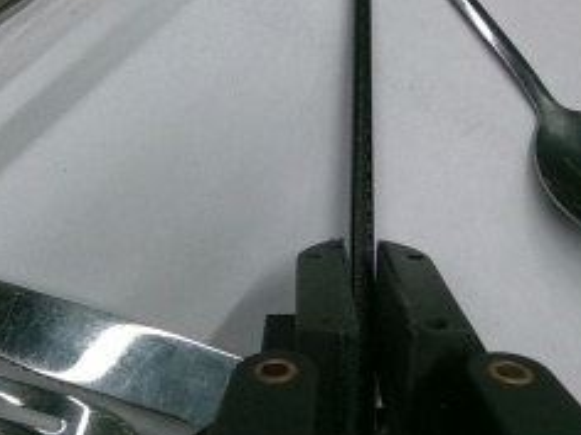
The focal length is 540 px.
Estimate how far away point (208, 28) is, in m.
0.14
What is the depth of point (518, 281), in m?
0.12
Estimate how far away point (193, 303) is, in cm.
11.4
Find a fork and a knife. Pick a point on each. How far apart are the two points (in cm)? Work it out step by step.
Fork: pixel (84, 423), depth ≈ 10.1 cm
Knife: pixel (107, 355), depth ≈ 10.5 cm
Gap in the image plane ≈ 1.2 cm
Depth gap = 10.5 - 10.1 = 0.4 cm
Total distance = √(gap in the image plane² + depth gap²) = √(1.2² + 0.4²) = 1.3 cm
